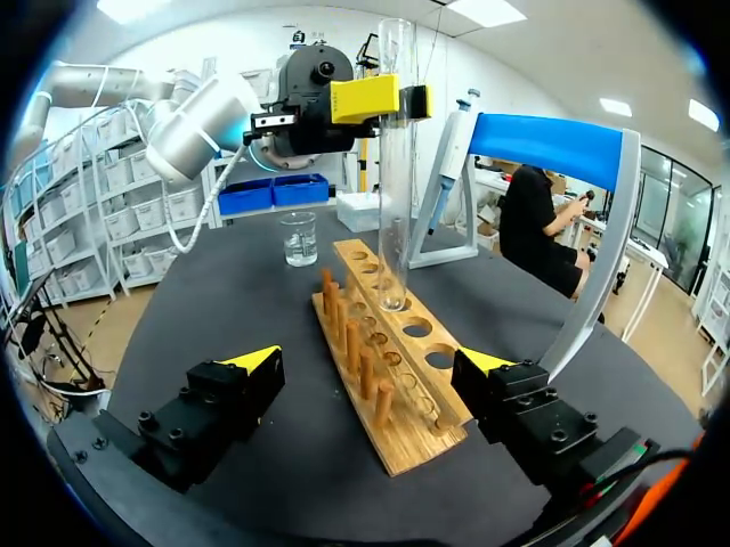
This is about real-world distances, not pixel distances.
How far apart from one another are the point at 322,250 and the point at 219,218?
1510 mm

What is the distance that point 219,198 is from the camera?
143.3 centimetres

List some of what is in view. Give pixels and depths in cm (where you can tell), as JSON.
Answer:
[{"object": "beaker", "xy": [300, 237]}, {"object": "rack", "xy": [403, 416], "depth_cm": 16.6}, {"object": "white pipette", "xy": [451, 137], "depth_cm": 28.4}, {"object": "blue stand", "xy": [549, 139], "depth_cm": 18.1}, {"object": "tube", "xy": [395, 171], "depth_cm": 13.4}]

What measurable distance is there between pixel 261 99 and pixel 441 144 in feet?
5.25

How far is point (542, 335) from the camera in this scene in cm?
25.3

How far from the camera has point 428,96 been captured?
0.11 meters

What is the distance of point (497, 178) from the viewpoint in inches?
73.63

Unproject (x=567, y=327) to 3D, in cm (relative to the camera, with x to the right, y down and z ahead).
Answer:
(18.5, 5.8, 16.4)

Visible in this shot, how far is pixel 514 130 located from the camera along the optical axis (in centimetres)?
22.1

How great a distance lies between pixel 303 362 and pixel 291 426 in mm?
76

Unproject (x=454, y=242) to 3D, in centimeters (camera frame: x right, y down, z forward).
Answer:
(19.2, -5.5, 52.3)

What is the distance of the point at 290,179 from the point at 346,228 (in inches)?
68.22

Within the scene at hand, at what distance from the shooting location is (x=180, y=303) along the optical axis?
296mm

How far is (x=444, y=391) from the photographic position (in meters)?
0.12

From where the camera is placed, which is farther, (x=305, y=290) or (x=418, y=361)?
(x=305, y=290)

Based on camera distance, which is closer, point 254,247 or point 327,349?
point 327,349

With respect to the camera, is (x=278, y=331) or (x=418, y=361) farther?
(x=278, y=331)

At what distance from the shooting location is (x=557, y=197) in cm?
132.0
